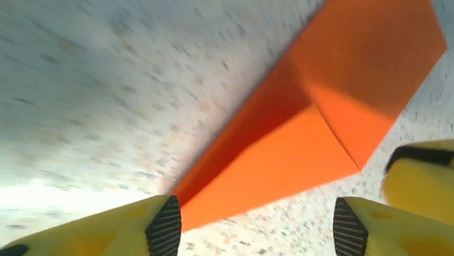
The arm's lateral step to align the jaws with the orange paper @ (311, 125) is 2.8 cm right.
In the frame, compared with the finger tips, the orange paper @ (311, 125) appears higher.
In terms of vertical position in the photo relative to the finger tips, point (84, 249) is further down.
